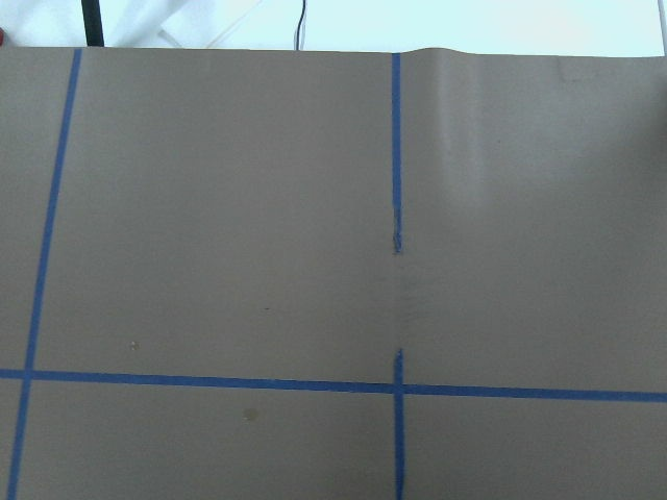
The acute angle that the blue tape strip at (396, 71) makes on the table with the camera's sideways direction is 89 degrees.
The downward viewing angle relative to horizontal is 78 degrees.
